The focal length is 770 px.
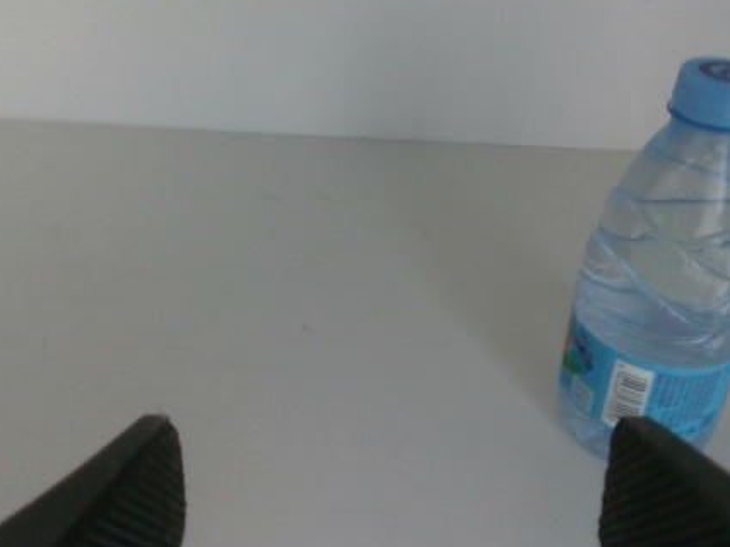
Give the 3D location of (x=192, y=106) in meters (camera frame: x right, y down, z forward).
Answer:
(-0.127, -0.123, 0.566)

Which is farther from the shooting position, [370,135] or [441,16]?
[370,135]

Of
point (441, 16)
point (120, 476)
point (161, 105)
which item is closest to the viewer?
point (120, 476)

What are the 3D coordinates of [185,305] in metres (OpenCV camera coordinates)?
(-0.096, 0.017, 0.415)

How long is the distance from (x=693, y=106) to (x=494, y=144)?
33.4 cm

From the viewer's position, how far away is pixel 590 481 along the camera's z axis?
335mm

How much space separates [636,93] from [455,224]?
0.589ft

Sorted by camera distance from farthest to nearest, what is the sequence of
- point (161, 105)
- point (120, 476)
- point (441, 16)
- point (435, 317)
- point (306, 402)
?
point (161, 105) > point (441, 16) > point (435, 317) > point (306, 402) > point (120, 476)

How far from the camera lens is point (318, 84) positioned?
0.555 metres

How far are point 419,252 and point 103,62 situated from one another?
0.878ft

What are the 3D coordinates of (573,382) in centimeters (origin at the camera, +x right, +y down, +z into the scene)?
(8.9, 4.6, 33.2)

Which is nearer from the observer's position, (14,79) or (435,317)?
(435,317)

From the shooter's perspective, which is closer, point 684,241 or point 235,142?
point 684,241

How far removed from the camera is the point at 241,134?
0.583 meters

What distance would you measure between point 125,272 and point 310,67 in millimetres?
207

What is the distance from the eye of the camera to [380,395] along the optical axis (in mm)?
369

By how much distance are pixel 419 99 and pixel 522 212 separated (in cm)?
11.8

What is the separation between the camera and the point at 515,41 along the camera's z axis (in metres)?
0.535

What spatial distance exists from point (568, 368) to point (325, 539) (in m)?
0.124

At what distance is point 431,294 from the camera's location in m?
0.436

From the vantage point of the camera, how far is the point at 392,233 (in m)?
0.484

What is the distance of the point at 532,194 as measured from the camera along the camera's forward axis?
53.5cm

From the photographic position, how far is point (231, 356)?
38.5 centimetres
